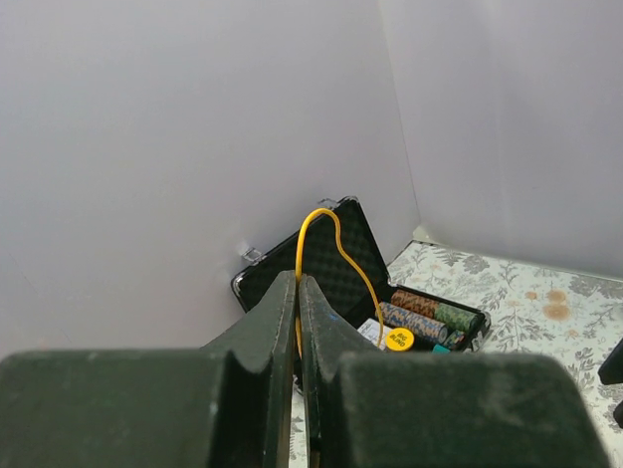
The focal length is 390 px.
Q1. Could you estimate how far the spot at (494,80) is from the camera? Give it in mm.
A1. 705 mm

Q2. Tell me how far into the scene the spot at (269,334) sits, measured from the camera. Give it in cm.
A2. 8.6 cm

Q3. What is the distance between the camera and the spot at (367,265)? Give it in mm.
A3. 792 mm

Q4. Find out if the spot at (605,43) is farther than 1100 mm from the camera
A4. no

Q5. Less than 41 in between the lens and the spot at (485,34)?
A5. yes

